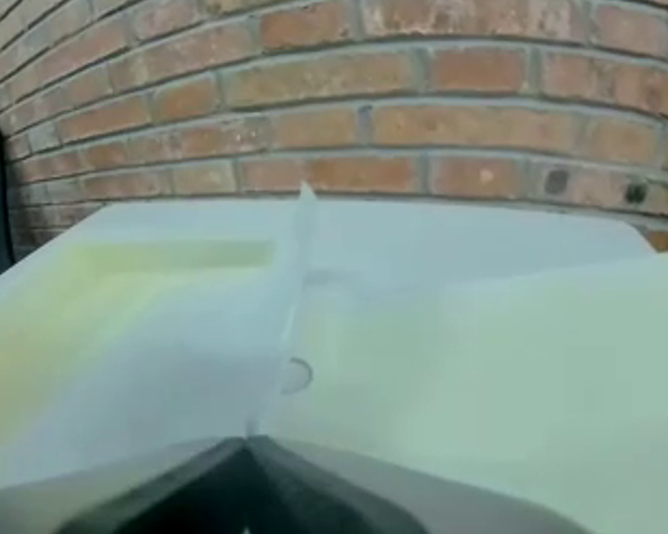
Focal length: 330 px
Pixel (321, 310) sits 24.9 centimetres from the camera.
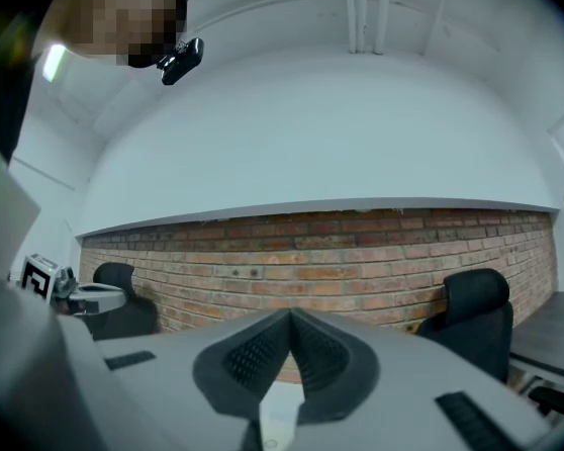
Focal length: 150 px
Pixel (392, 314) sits 42.9 centimetres from the camera.
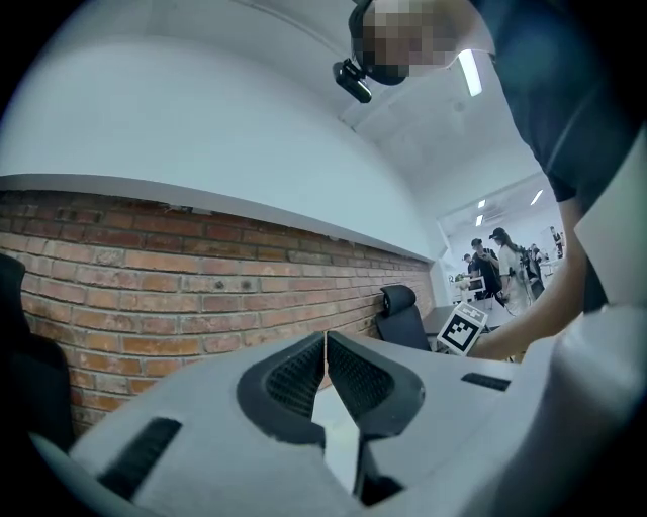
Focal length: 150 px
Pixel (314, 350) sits 9.2 centimetres from the camera.
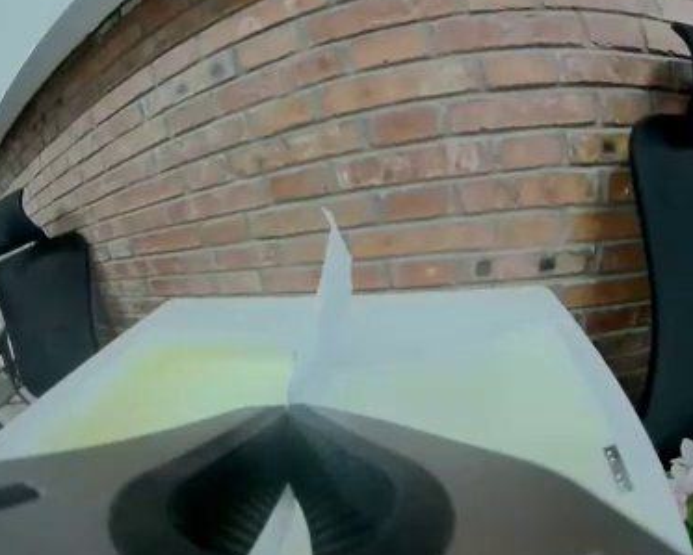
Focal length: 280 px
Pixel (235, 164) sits 45.6 centimetres from the camera.
